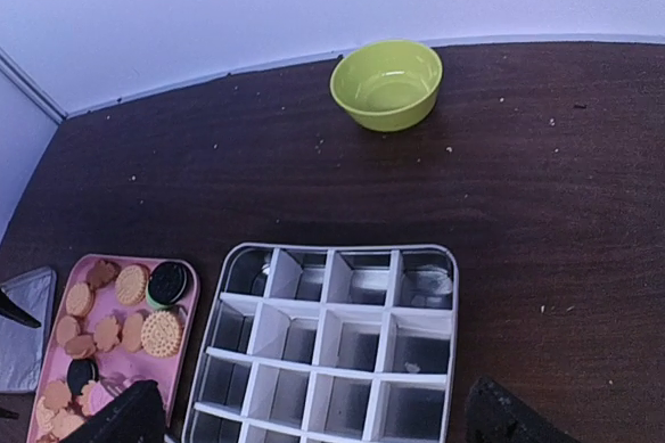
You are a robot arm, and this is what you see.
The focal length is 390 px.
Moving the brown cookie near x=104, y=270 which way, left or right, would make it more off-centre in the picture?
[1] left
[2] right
1
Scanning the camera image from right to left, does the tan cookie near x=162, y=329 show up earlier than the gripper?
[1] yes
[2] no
2
